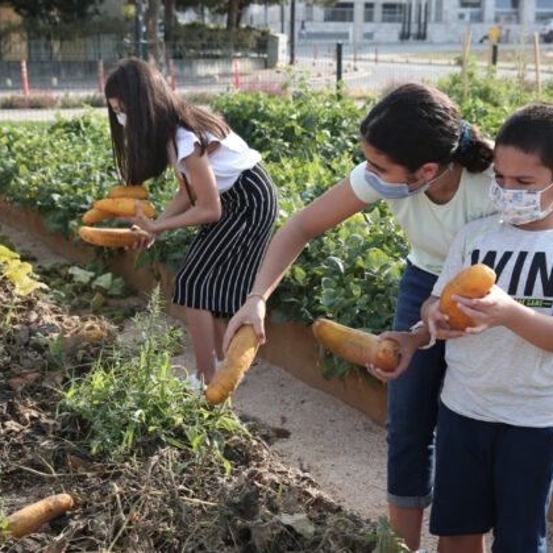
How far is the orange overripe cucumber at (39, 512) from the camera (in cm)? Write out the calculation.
Edges: (4, 532), (72, 496)
True span: about 22.7 cm
Span in pixels = sqrt((72 - 4)^2 + (532 - 496)^2) = 77 px
Focal length: about 900 px
Distance = focal length * true span / span in pixels = 900 * 22.7 / 77 = 265.3 cm
